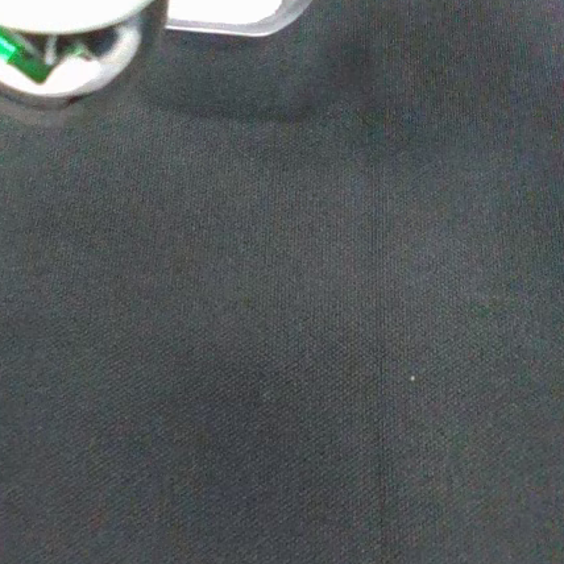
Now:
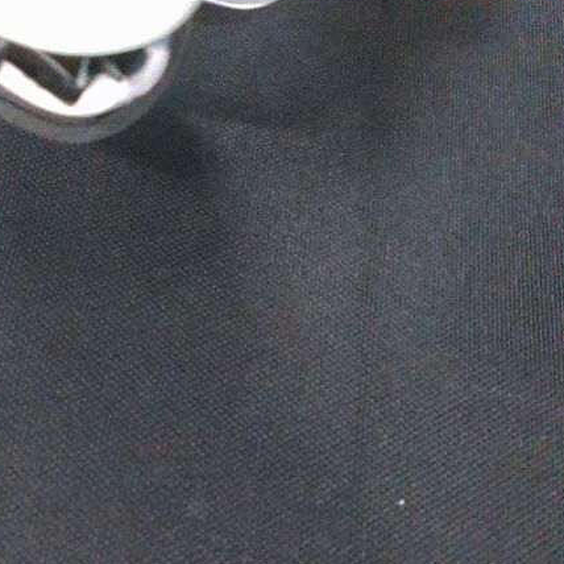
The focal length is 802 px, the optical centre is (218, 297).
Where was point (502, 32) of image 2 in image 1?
[467, 18]
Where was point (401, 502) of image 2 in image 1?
[412, 378]
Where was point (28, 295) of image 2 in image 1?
[132, 263]
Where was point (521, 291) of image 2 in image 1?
[493, 219]
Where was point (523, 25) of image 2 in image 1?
[484, 10]
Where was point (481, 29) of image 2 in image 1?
[450, 19]
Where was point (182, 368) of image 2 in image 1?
[246, 302]
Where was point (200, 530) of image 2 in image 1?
[271, 409]
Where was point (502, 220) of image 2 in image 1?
[476, 167]
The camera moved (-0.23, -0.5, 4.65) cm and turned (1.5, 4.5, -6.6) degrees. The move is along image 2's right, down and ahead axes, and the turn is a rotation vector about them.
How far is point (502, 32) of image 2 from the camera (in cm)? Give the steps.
Same point in image 1: (467, 18)
Lens distortion: small
Corrected for the turn = (467, 18) rotated by (-1.5, -4.5, 6.6) degrees = (426, 73)
Shift in x = 426 − 502 = -76 px
Pixels from centre = 426 − 218 = 208 px
Depth = (focal length × move right − pixels from centre × move ahead) ÷ shift = (802 × (-0.23) − 208 × 4.65) ÷ (-76) = (-184.46 − 967.2) ÷ (-76) = -1151.66 ÷ (-76) = 15.2 cm
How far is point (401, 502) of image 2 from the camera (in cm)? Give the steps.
Same point in image 1: (412, 378)
Lens distortion: small
Corrected for the turn = (412, 378) rotated by (-1.5, -4.5, 6.6) degrees = (335, 416)
Shift in y = 416 − 502 = -86 px
Pixels from centre = 416 − 297 = 119 px
Depth = (focal length × move down − pixels from centre × move ahead) ÷ shift = (802 × (-0.5) − 119 × 4.65) ÷ (-86) = (-401 − 553.35) ÷ (-86) = -954.35 ÷ (-86) = 11.1 cm
